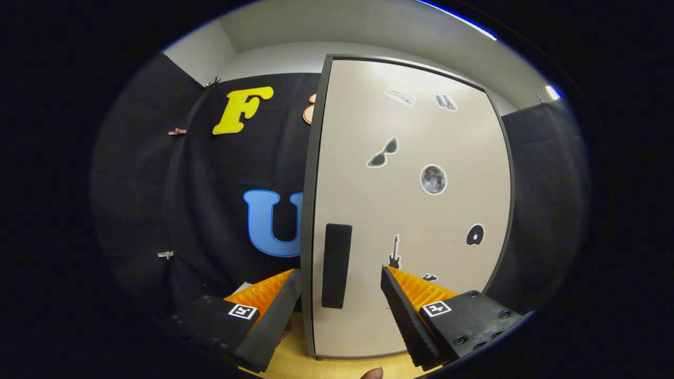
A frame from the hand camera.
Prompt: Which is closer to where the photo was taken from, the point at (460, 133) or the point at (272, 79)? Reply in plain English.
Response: The point at (460, 133) is the nearer one.

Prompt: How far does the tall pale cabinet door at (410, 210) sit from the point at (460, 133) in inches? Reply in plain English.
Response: They're about 7.1 in apart.

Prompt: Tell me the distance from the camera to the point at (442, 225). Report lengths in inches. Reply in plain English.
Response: It's roughly 8.7 in from the lens.

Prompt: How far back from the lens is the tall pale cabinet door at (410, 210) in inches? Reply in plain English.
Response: Somewhere near 8.8 in.

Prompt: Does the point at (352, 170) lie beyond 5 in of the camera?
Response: yes

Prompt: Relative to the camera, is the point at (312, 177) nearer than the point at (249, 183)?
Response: yes

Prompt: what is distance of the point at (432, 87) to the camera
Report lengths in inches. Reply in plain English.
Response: I'd say 9.0 in.

